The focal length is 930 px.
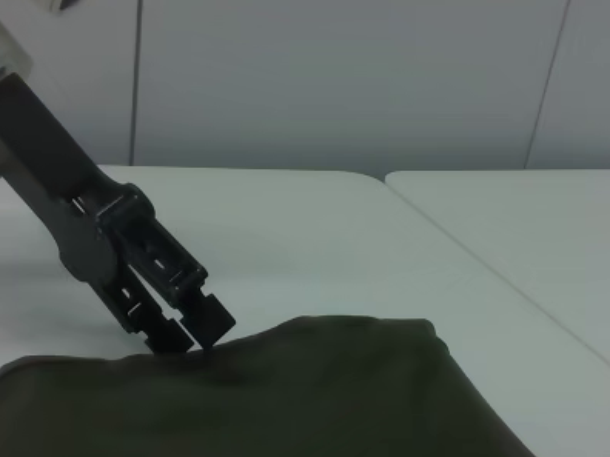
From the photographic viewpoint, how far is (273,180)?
2.563 feet

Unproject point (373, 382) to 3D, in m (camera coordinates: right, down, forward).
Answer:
(0.035, 0.078, 0.469)

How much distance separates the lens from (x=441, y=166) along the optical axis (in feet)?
3.035

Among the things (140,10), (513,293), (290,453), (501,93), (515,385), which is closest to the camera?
(290,453)

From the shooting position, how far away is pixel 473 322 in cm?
58.5

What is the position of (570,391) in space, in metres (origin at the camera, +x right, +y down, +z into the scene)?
(0.148, 0.091, 0.520)

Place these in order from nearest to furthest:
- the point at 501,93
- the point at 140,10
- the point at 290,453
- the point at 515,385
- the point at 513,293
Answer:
the point at 290,453
the point at 515,385
the point at 513,293
the point at 140,10
the point at 501,93

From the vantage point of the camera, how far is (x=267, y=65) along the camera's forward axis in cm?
82.1

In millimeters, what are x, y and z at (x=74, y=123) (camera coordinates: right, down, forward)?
(-192, -87, 785)

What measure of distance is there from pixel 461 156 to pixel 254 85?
230mm

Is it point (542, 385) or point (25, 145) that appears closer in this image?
point (25, 145)

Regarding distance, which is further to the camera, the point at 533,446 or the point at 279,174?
the point at 279,174

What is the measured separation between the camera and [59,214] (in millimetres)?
453

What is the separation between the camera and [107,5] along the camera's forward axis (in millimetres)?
757

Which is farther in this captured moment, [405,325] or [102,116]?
[102,116]

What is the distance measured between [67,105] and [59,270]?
0.813ft

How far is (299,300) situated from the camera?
577mm

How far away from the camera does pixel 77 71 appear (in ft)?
2.528

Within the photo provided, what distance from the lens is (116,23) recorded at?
2.509 ft

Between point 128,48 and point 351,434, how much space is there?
0.455m

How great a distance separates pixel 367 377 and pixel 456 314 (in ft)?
0.450

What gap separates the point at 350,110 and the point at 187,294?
0.435 meters

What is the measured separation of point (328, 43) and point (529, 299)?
0.319 m
